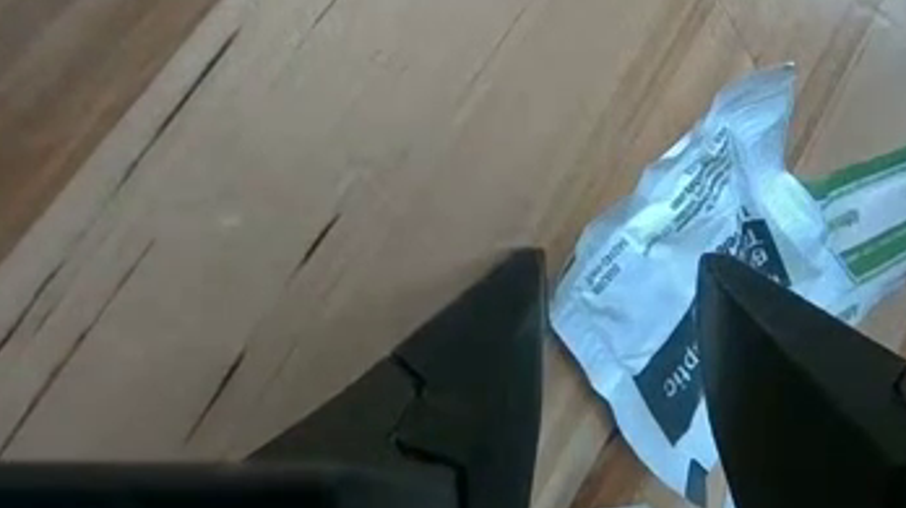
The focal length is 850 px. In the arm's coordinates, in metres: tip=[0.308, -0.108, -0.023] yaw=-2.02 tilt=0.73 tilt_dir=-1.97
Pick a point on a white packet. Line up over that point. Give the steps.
White packet: pixel (654, 277)
Spot straight below the gripper: (594, 286)
Gap right in the picture ≈ 0.011 m
Gap up in the picture ≈ -0.002 m
Picture right, in the arm's axes = (cos(yaw), sin(yaw)) = (cos(-2.02), sin(-2.02)) = (-0.434, -0.901)
Picture up, in the arm's axes = (-sin(yaw), cos(yaw)) = (0.901, -0.434)
Move = gap right × picture right + gap up × picture up = 0.011 × (-0.434, -0.901) + (-0.002) × (0.901, -0.434) = (-0.007, -0.009) m
Target = tip + move = (0.308, -0.108) + (-0.007, -0.009) = (0.301, -0.117) m
Distance to move = √((-0.007)² + (-0.009)²) = 0.011 m
Lined up before the move (within 0.02 m)? 0.011 < 0.02, so yes
